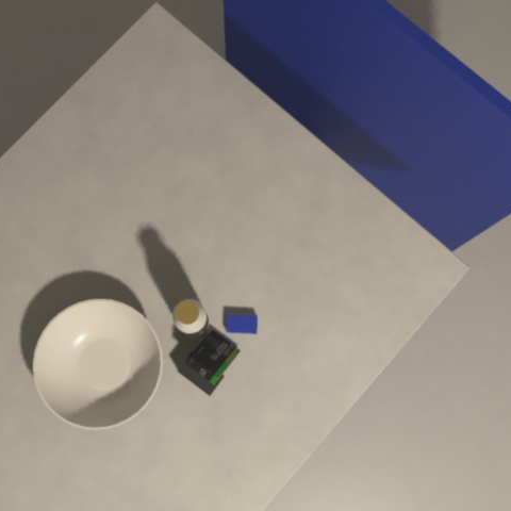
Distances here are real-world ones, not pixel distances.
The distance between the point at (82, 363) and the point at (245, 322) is 25 centimetres.
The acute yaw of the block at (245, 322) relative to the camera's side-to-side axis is 3 deg.
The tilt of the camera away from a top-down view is 10 deg.
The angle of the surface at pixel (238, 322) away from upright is 90 deg.
